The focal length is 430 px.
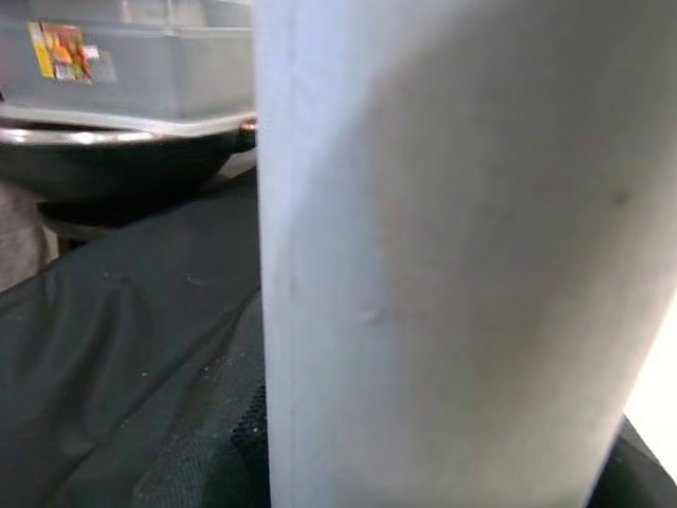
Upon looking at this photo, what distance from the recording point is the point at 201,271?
0.32 metres

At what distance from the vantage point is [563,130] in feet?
0.15

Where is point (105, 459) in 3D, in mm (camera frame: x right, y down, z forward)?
(-103, 92, 187)

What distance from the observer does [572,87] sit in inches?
1.69

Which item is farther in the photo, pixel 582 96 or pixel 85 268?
pixel 85 268

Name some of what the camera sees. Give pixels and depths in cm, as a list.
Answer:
- leg [444,255]: 5.1 cm

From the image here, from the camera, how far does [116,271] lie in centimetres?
31.1

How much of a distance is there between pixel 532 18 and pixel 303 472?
0.06m

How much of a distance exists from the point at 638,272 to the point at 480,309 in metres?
0.02

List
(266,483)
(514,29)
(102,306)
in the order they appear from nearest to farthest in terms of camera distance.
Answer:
1. (514,29)
2. (266,483)
3. (102,306)

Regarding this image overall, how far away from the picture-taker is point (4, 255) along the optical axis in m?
0.35

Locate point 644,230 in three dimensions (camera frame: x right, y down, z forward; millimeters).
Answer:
(36, -2, 50)

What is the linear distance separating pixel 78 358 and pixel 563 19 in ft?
0.88

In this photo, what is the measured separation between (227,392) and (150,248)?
0.31 m

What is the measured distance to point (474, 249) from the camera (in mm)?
50

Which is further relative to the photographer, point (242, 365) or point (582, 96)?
point (242, 365)

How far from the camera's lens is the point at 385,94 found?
0.04 meters

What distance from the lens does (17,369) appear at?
0.747 feet
